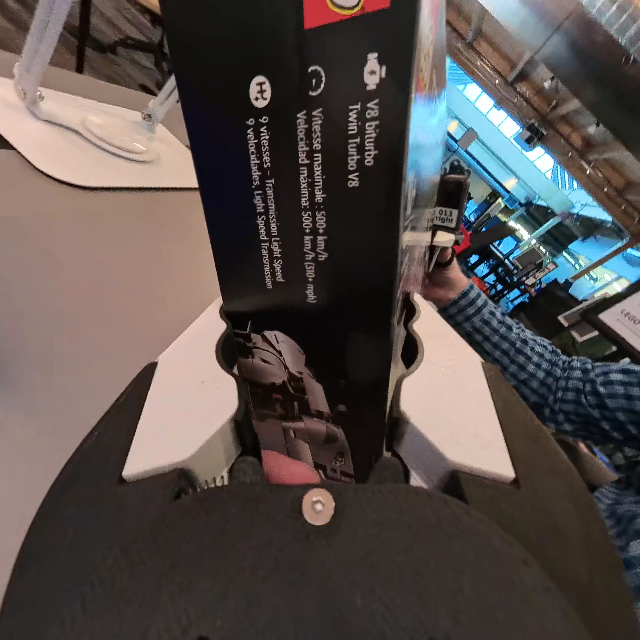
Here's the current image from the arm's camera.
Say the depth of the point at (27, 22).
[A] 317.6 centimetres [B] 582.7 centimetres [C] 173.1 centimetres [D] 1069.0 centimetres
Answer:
[C] 173.1 centimetres
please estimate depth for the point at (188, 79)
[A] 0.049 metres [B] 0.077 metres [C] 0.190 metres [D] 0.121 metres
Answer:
[B] 0.077 metres
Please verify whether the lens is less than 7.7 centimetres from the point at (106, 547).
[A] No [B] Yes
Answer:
[B] Yes
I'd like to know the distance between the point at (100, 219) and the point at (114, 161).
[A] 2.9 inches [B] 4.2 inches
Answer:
[B] 4.2 inches
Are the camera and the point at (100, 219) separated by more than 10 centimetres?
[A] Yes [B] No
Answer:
[A] Yes
